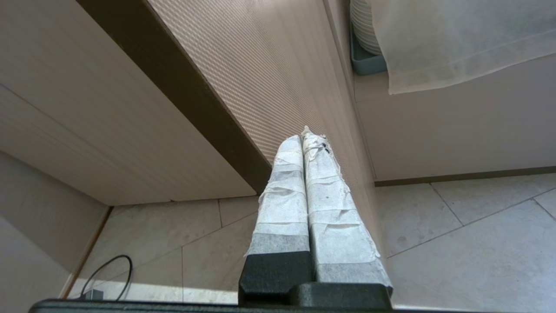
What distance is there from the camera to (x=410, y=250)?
786 millimetres

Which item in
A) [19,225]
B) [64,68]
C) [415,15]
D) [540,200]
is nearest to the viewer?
[415,15]

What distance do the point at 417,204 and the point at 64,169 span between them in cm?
130.0

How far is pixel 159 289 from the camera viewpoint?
1.05m

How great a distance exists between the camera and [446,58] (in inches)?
21.46

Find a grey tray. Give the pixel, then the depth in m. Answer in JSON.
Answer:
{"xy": [369, 65], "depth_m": 0.618}

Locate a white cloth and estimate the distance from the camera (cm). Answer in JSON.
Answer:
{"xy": [456, 39], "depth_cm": 52.4}

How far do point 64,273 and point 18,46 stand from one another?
105.9 cm

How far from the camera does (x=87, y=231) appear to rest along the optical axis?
1.34 m

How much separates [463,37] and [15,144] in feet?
4.51

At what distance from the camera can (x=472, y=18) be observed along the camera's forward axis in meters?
0.50

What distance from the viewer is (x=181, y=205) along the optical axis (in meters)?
1.26

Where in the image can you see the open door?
(269, 87)

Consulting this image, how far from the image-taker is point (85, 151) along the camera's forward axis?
3.109 ft

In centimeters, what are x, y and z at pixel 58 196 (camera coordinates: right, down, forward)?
(-99.3, 17.5, 123.9)

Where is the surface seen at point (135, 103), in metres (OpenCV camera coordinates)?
(-0.371, -0.139, 0.713)

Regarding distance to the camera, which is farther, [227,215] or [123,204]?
[123,204]

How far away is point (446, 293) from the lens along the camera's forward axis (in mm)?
700

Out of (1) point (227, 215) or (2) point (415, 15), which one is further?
(1) point (227, 215)

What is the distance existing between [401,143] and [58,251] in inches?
57.39
